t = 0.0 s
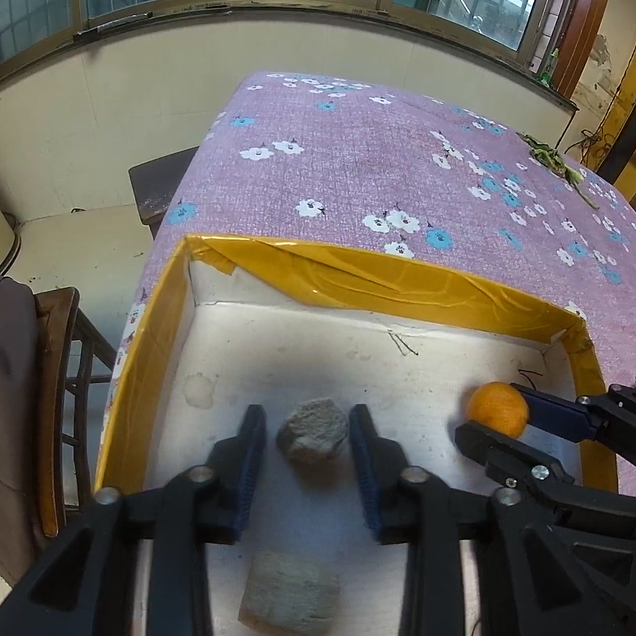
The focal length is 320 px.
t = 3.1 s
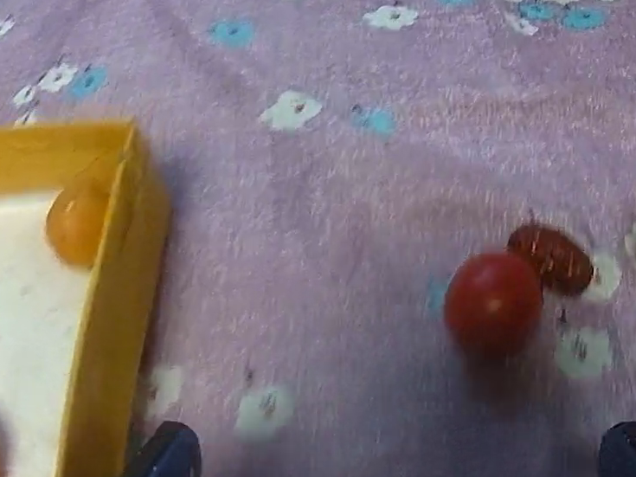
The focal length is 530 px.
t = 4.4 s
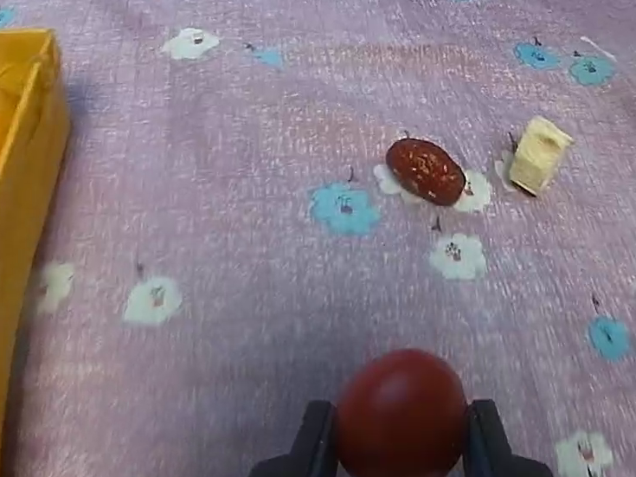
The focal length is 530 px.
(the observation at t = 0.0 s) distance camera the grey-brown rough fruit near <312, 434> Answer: Around 11.0 cm.
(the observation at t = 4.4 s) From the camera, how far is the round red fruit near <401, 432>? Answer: Its depth is about 10.3 cm.
